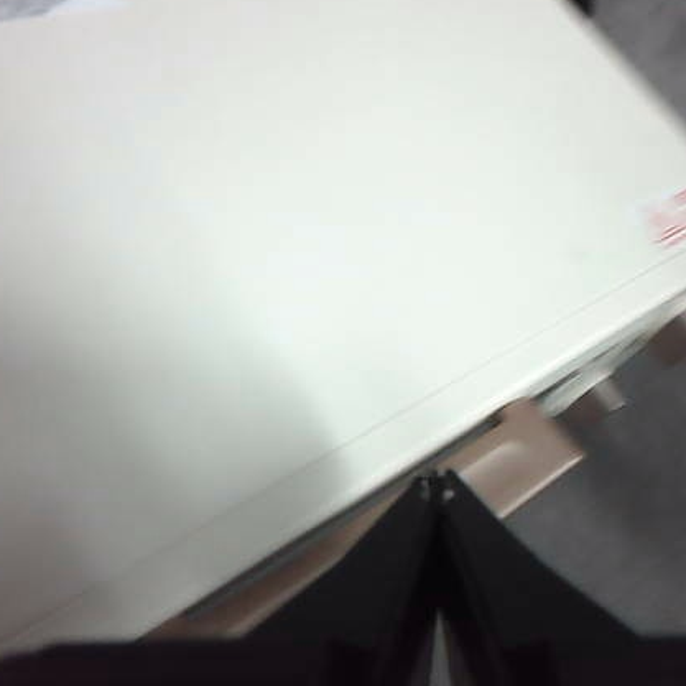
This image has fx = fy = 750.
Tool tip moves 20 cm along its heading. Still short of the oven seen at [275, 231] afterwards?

No

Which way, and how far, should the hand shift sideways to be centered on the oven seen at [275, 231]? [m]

0.050 left

